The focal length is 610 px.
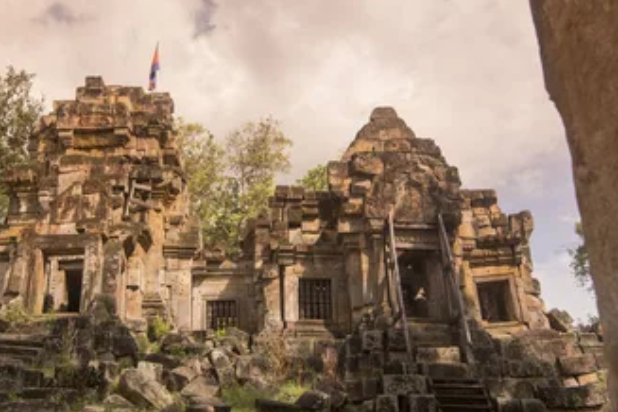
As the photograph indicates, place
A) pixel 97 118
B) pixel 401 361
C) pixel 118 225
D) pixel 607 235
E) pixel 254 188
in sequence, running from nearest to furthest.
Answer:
pixel 607 235, pixel 401 361, pixel 118 225, pixel 97 118, pixel 254 188

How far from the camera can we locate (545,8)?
6.34 feet

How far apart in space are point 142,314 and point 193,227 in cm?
403

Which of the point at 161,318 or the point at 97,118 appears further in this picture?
the point at 97,118

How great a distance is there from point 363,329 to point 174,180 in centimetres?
867

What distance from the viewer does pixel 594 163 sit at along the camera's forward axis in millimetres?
1661

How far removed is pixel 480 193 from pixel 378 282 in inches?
213

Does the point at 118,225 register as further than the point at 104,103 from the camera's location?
No

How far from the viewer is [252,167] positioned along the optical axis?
1270 inches

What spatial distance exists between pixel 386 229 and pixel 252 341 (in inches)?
200

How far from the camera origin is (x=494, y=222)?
2042 cm

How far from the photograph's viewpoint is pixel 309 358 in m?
13.6

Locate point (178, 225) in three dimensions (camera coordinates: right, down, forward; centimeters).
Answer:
(-434, 65, 1991)

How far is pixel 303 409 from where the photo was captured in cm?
879

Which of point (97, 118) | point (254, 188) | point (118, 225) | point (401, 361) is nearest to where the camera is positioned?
point (401, 361)

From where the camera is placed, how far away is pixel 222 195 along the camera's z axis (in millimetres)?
31223

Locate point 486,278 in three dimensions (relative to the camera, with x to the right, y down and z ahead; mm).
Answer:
(5350, 2197, 19397)

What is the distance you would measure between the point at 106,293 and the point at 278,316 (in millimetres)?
4915

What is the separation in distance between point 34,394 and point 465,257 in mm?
14089

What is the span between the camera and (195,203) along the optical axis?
30284mm

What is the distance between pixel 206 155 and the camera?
31.7 m

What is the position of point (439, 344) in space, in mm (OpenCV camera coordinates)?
(3295, 3558, 16317)

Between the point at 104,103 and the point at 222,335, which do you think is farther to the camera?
the point at 104,103
